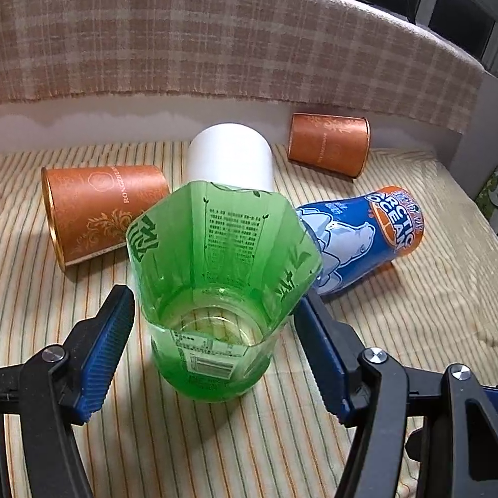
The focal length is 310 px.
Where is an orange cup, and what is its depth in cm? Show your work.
Position in the image: (103, 213)
Edge pixels: (103, 166), (112, 251)
Span in the image = √((112 - 103)² + (251 - 166)²) = 85 px
Actual span ≈ 5.7 cm
Distance from the camera = focal length × actual span / span in the image = 310 × 5.7 / 85 = 20.8 cm
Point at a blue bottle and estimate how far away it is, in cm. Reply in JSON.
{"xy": [358, 243], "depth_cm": 19.1}
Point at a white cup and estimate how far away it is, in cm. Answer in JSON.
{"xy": [231, 156], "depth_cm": 21.9}
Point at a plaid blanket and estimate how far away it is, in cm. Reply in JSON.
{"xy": [159, 44], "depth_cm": 25.8}
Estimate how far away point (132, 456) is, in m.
0.132
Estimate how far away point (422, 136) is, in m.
0.417
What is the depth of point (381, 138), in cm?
39.9
